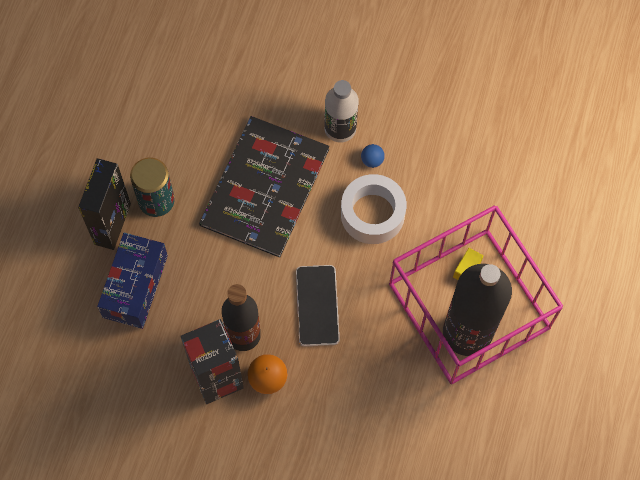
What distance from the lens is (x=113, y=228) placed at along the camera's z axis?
7.639 feet

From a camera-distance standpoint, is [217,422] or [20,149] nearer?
[217,422]

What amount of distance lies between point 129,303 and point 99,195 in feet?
0.64

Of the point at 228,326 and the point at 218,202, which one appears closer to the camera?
the point at 228,326

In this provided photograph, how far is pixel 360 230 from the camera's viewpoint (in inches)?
92.13

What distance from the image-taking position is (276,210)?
2.39 m

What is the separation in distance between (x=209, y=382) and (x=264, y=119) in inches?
21.77

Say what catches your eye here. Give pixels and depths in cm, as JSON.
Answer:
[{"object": "can", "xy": [152, 187], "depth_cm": 228.6}, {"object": "bottle", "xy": [241, 319], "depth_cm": 216.5}]

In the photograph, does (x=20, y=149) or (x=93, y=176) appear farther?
(x=20, y=149)

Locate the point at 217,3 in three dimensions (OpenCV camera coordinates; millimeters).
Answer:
(-196, -453, 2552)

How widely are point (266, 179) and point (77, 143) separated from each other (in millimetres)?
357

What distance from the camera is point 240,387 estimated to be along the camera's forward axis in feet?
7.46

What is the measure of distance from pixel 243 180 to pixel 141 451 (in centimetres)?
51.7

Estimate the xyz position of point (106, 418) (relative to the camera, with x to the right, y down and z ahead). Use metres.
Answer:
(-0.363, 0.304, 2.268)

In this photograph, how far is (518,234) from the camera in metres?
2.39

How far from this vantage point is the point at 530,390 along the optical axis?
7.516 ft

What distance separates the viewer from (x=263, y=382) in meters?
2.23

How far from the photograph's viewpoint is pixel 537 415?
2.28m
